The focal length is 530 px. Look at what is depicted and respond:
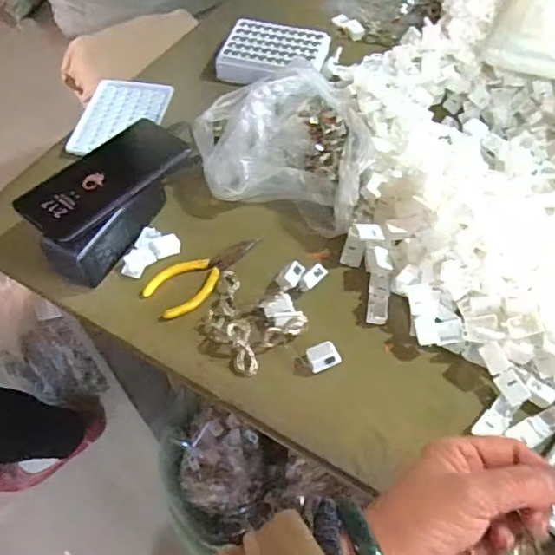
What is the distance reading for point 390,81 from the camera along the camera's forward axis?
24.93 inches

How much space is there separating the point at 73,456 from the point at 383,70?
926 millimetres

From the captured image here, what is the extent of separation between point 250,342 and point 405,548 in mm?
240

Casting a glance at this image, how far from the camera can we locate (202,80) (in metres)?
0.697

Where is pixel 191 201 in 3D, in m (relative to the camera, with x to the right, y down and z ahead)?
(-0.093, -0.082, 0.575)

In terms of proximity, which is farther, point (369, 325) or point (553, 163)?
point (553, 163)

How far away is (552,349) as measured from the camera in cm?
44.3

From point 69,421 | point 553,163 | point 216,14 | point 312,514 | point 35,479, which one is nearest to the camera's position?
point 312,514

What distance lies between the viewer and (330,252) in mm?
534

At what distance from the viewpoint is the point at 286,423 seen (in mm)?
443

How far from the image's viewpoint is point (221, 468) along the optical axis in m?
0.883

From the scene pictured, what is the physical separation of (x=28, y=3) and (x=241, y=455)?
71.98 inches

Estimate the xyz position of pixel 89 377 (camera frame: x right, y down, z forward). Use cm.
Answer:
(-39.3, 21.0, 111.2)

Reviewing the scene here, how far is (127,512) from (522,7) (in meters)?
1.058

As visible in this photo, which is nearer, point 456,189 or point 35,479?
point 456,189

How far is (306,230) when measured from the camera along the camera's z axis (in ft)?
1.803

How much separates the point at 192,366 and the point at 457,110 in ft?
1.452

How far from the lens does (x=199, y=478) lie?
2.881ft

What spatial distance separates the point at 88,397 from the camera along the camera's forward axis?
1.114 m

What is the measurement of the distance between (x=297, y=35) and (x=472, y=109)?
0.790ft

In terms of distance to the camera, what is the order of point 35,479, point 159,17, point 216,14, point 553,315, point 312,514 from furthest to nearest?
1. point 159,17
2. point 35,479
3. point 216,14
4. point 553,315
5. point 312,514

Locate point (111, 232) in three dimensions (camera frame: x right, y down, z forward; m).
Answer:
(-0.155, -0.042, 0.497)

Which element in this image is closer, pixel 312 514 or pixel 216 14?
pixel 312 514
